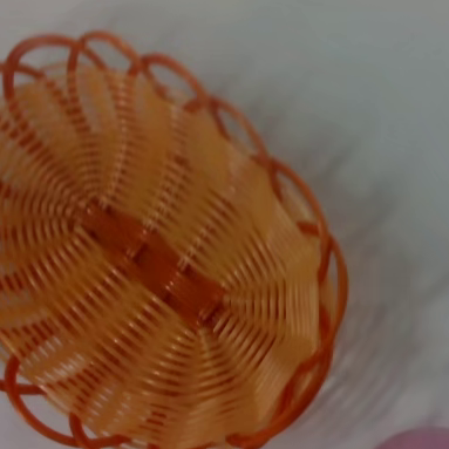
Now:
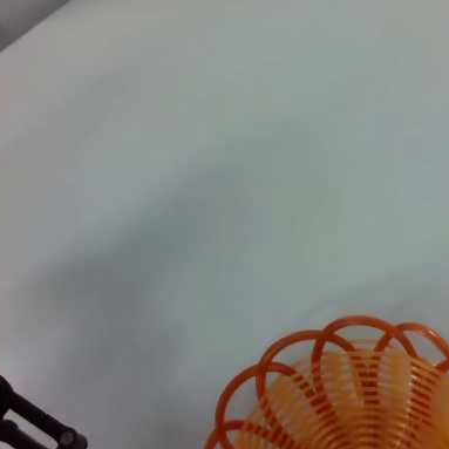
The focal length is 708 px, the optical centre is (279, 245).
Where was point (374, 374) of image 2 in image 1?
[74, 98]
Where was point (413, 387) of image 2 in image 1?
[113, 102]
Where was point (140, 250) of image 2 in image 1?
out of view
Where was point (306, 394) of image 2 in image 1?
[10, 135]
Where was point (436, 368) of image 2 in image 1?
[127, 74]
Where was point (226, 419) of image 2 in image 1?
out of view
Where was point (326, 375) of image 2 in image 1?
[26, 111]
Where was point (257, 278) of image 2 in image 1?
out of view
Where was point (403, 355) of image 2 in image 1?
[95, 70]
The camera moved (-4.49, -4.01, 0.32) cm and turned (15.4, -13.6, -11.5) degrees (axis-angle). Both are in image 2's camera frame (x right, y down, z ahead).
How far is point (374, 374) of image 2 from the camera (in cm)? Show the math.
In image 1: (74, 98)
Lens distortion: small
Without the rotation = (74, 98) rotated by (-15.4, 13.6, 11.5) degrees = (263, 273)
Shift in x = 263 − 374 = -111 px
Pixels from centre = 263 − 279 = -16 px
Depth = (focal length × move right − pixels from centre × move ahead) / shift = (708 × (-4.49) − (-16) × 0.32) / (-111) = (-3178.92 − (-5.12)) / (-111) = -3173.8 / (-111) = 28.6 cm
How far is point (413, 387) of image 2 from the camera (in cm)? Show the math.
In image 1: (113, 102)
Lens distortion: small
Without the rotation = (113, 102) rotated by (-15.4, 13.6, 11.5) degrees = (297, 283)
Shift in x = 297 − 413 = -116 px
Pixels from centre = 297 − 279 = 18 px
Depth = (focal length × move right − pixels from centre × move ahead) / shift = (708 × (-4.49) − 18 × 0.32) / (-116) = (-3178.92 − 5.76) / (-116) = -3184.68 / (-116) = 27.5 cm
